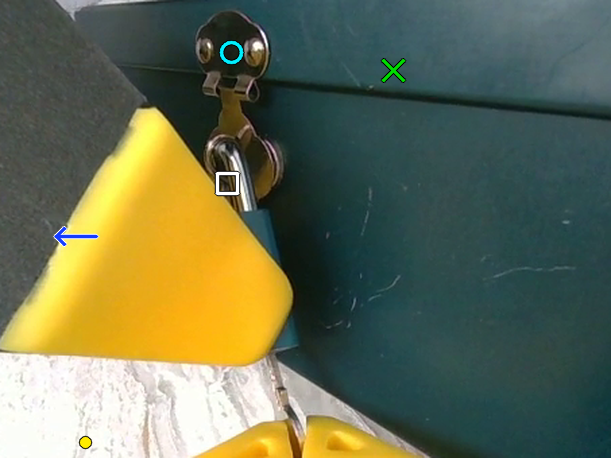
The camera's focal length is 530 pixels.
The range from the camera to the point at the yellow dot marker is 8.4 inches.
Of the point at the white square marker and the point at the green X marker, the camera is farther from the point at the white square marker.
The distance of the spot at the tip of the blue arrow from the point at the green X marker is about 2.0 inches.
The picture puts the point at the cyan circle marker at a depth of 3.8 inches.
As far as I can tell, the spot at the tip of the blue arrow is 2.4 inches from the camera.
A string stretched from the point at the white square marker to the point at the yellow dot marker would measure 6.7 inches.
